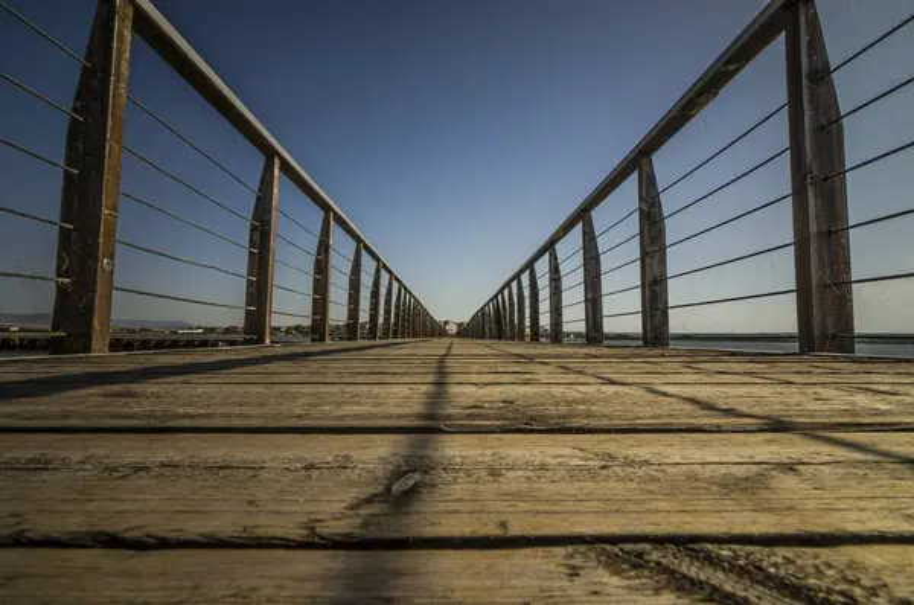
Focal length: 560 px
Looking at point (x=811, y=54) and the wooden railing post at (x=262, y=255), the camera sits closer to point (x=811, y=54).
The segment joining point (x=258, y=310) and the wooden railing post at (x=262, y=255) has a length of 0.29 metres.
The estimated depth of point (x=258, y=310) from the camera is 3.01 metres.
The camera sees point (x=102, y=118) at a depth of 1.95 metres.
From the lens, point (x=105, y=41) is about 1.97 metres away.
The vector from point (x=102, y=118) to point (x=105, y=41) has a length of 0.27 metres.
